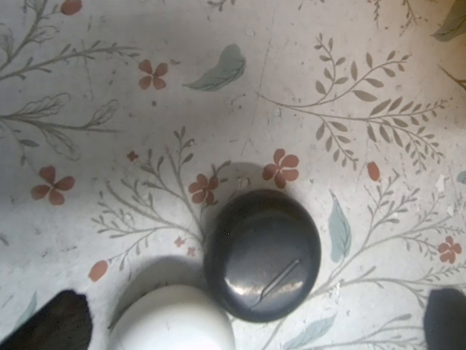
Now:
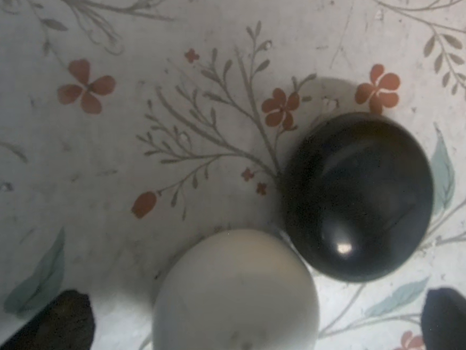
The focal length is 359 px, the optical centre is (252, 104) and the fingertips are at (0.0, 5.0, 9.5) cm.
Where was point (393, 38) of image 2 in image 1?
[290, 128]
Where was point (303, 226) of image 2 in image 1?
[216, 282]
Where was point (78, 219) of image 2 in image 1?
[47, 285]
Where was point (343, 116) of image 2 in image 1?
[252, 192]
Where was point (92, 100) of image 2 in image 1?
[57, 195]
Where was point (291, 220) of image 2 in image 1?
[211, 276]
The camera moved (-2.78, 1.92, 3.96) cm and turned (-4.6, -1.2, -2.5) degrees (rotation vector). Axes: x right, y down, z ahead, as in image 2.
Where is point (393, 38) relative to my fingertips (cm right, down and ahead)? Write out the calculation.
In image 1: (290, 128)
Lens distortion: small
Corrected for the turn = (290, 128) rotated by (4.6, 1.2, 2.5) degrees = (297, 101)
Disparity in x = 297 − 393 = -96 px
Pixels from centre = 297 − 252 = 45 px
Depth = (focal length × move right − pixels from centre × move ahead) / disparity = (359 × (-2.78) − 45 × 3.96) / (-96) = (-998.02 − 178.2) / (-96) = -1176.22 / (-96) = 12.3 cm
Right of the camera ≈ 4.8 cm
Down from the camera ≈ -2.1 cm
Offset = (right, down, depth) − fingertips = (4.8, -2.1, 12.3) − (0.0, 5.0, 9.5) = (4.8, -7.1, 2.8) cm
If I closed now, would that point be between the fingertips? no
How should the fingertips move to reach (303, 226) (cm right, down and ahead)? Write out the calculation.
In image 1: (216, 282)
Lens distortion: small
Corrected for the turn = (216, 282) rotated by (4.6, 1.2, 2.5) degrees = (218, 246)
Disparity in x = 218 − 303 = -85 px
Pixels from centre = 218 − 252 = -34 px
Depth = (focal length × move right − pixels from centre × move ahead) / disparity = (359 × (-2.78) − (-34) × 3.96) / (-85) = (-998.02 − (-134.64)) / (-85) = -863.38 / (-85) = 10.2 cm
Right of the camera ≈ 1.4 cm
Down from the camera ≈ 3.3 cm
Offset = (right, down, depth) − fingertips = (1.4, 3.3, 10.2) − (0.0, 5.0, 9.5) = (1.4, -1.7, 0.7) cm
If I closed now, would that point be between the fingertips? maybe
